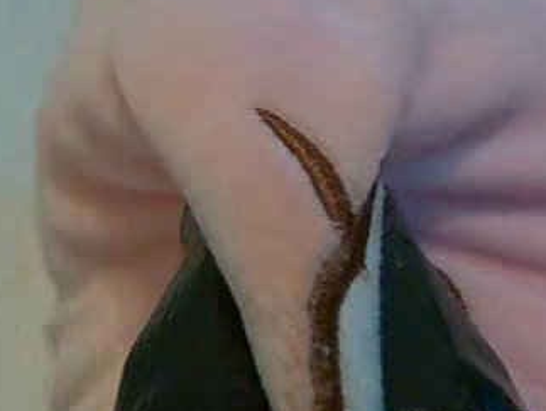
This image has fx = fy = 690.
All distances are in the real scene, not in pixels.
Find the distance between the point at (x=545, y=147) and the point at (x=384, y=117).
About 40 mm apart.
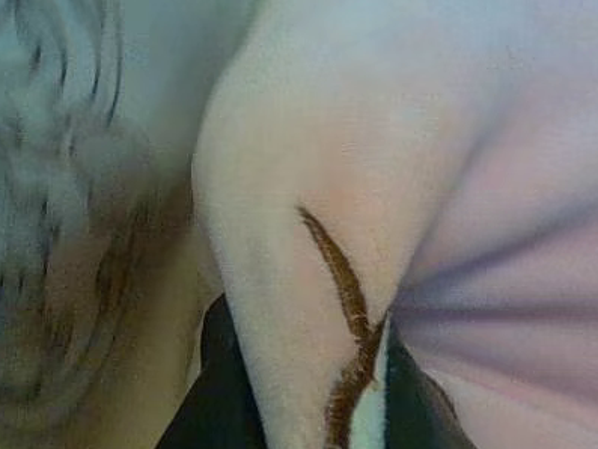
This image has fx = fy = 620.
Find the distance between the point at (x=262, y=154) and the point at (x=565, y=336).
About 59 mm apart.
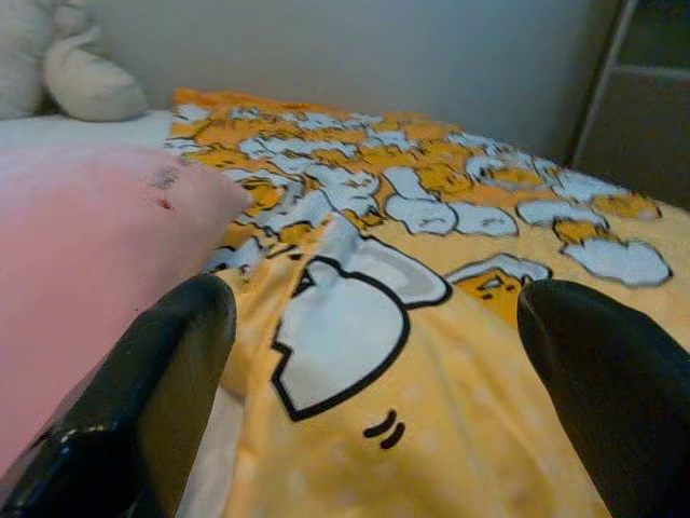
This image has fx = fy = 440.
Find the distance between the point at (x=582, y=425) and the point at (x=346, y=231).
About 259 mm apart.
